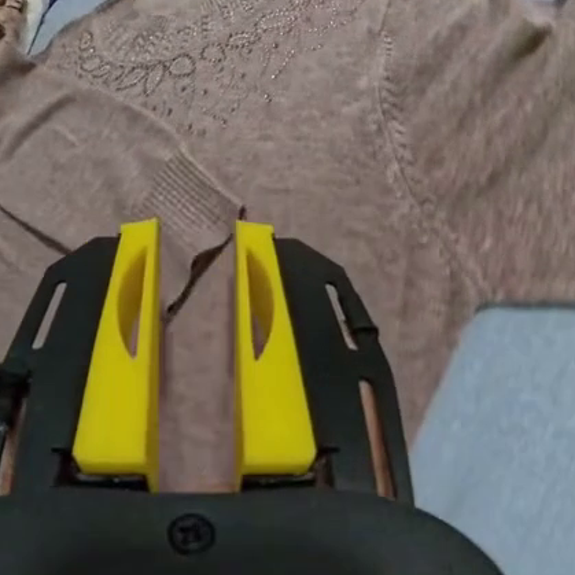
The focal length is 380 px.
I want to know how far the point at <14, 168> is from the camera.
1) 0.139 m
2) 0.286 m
2
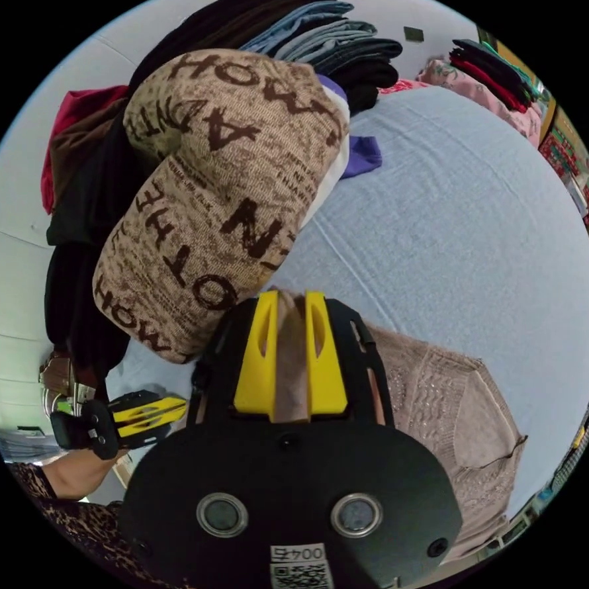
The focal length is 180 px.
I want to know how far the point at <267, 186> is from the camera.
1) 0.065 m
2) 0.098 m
2
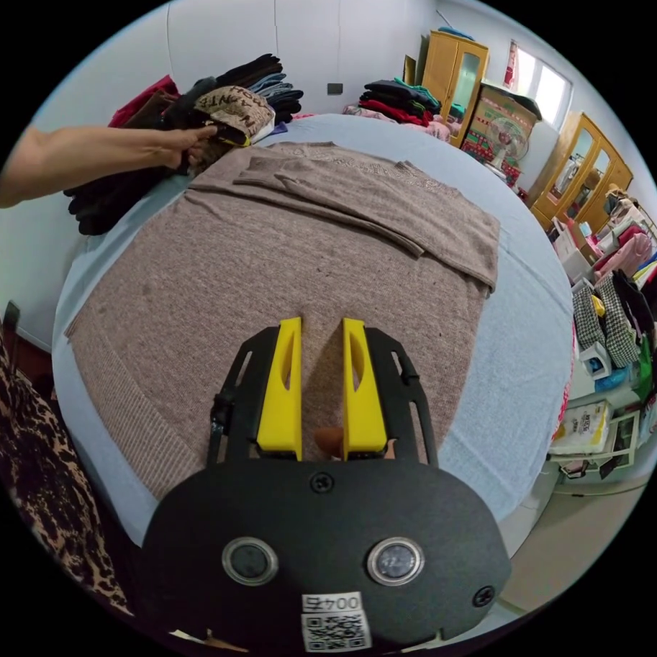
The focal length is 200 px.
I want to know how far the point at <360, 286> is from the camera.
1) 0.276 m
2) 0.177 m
2
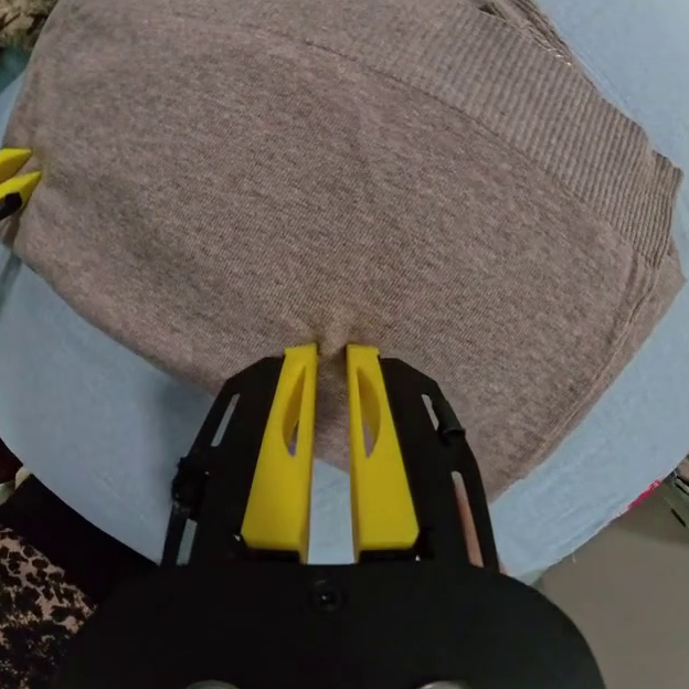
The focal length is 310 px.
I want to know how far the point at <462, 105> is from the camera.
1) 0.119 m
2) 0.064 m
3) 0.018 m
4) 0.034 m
1
